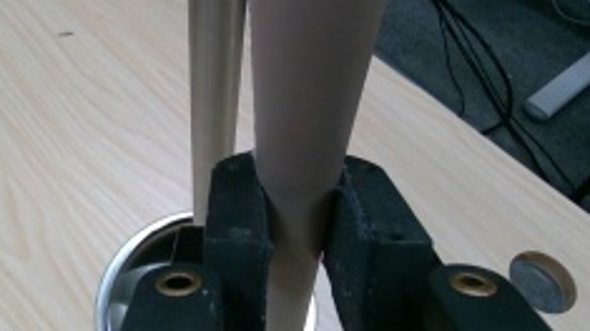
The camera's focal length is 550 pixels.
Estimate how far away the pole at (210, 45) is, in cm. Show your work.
True size ≈ 1.7 cm
Edge pixels: (189, 45), (242, 45)
Size in the image = 242 − 189 = 53 px
Depth = focal length × true size / size in the image = 550 × 1.7 / 53 = 17.6 cm
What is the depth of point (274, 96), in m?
0.076
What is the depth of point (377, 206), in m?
0.084
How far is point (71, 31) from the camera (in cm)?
52.1
